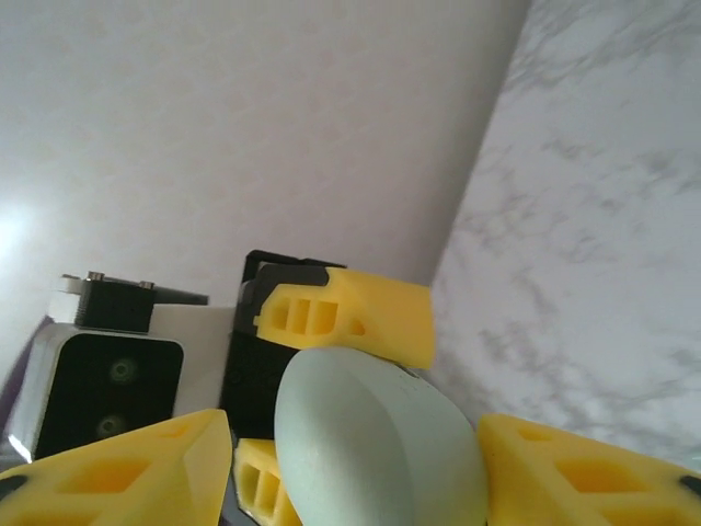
Compute the depth of pixel (404, 446) in camera coordinates. Tell me briefly. -> 76 millimetres or so.
Compute the depth of pixel (84, 338) in camera coordinates. Tell me briefly. -> 131 millimetres or so.
Compute the depth of pixel (285, 237) in camera coordinates. Tell me briefly. -> 706 millimetres or so.
Compute the depth of pixel (539, 116) in camera coordinates. Tell me briefly. -> 574 millimetres or so.
Compute the depth of pixel (532, 94) in camera coordinates. Tell me briefly. -> 594 millimetres or so.
Compute the depth of pixel (355, 196) in camera coordinates. Tell me briefly. -> 720 millimetres or so.
Estimate the distance between the camera and pixel (451, 422). Tell me briefly. -> It's 85 millimetres away.
